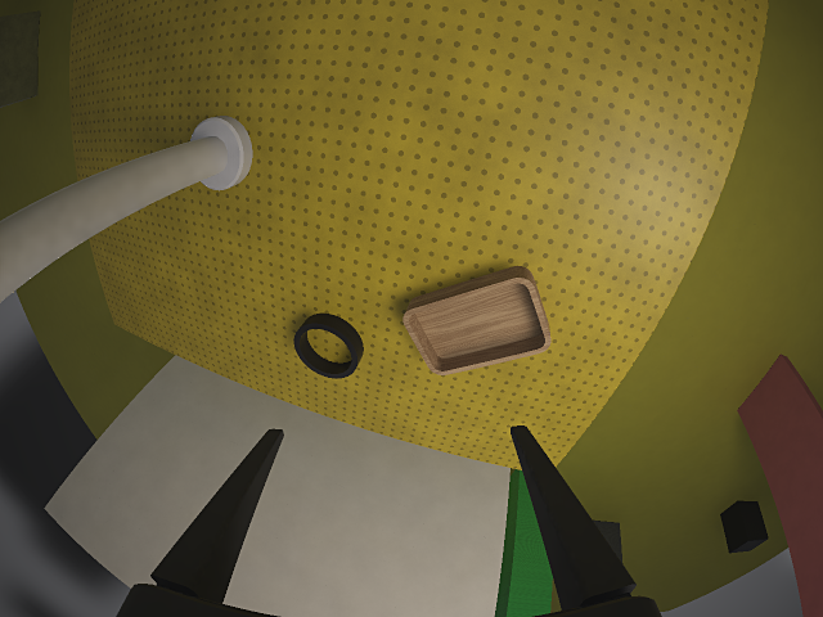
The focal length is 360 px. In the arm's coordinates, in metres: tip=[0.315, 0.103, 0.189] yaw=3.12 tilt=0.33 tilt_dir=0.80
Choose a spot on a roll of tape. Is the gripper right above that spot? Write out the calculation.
Roll of tape: at (320, 361)
Where the gripper would land: (464, 219)
Gap right in the picture ≈ -0.191 m
Gap up in the picture ≈ -0.212 m
Picture right, in the arm's axes = (cos(yaw), sin(yaw)) = (cos(3.12), sin(3.12)) = (-1.000, 0.022)
Picture up, in the arm's axes = (-sin(yaw), cos(yaw)) = (-0.022, -1.000)
Move = gap right · picture right + gap up · picture up = -0.191 · (-1.000, 0.022) + (-0.212) · (-0.022, -1.000) = (0.196, 0.208) m
Target = tip + move = (0.315, 0.103) + (0.196, 0.208) = (0.511, 0.311) m
Length of the move = √(0.196² + 0.208²) = 0.286 m
Lined up (within 0.02 m)? 0.286 ≥ 0.02, so no
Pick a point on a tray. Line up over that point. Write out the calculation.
Tray: at (479, 321)
Where the gripper would land: (464, 219)
Gap right in the picture ≈ 0.023 m
Gap up in the picture ≈ -0.120 m
Picture right, in the arm's axes = (cos(yaw), sin(yaw)) = (cos(3.12), sin(3.12)) = (-1.000, 0.022)
Picture up, in the arm's axes = (-sin(yaw), cos(yaw)) = (-0.022, -1.000)
Move = gap right · picture right + gap up · picture up = 0.023 · (-1.000, 0.022) + (-0.120) · (-0.022, -1.000) = (-0.020, 0.121) m
Target = tip + move = (0.315, 0.103) + (-0.020, 0.121) = (0.295, 0.224) m
Length of the move = √((-0.020)² + 0.121²) = 0.123 m
Lined up before the move (within 0.02 m)? 0.123 ≥ 0.02, so no
